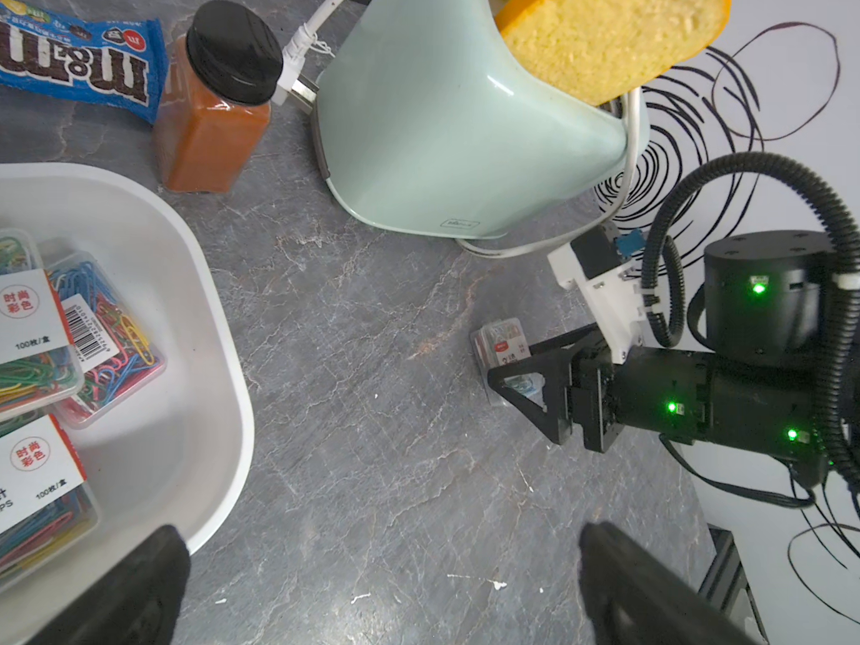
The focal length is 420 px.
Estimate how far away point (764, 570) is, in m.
0.585
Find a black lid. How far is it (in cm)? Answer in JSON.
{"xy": [234, 52], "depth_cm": 19.3}
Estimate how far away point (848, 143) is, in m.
0.474
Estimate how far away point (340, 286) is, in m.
0.324
